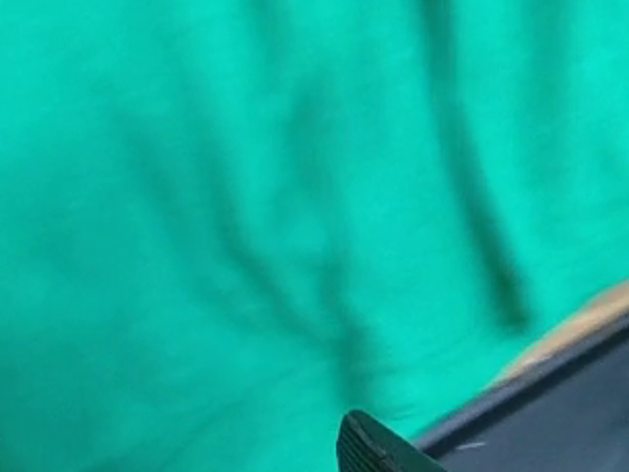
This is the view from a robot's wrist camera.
Q: Distance of the spot at (213,15) relative to the spot at (21,231)? In centimeters, please. Just the number.
A: 6.8
Q: Work out which of the spot at (568,398) and the spot at (213,15) is closer to the camera.
A: spot at (213,15)
Q: Give me the depth of the spot at (454,448). In centimeters, please. Just the number.
A: 25.8
Q: Distance of the spot at (21,231) from the lens? In centimeters, please. Just the number.
A: 16.0
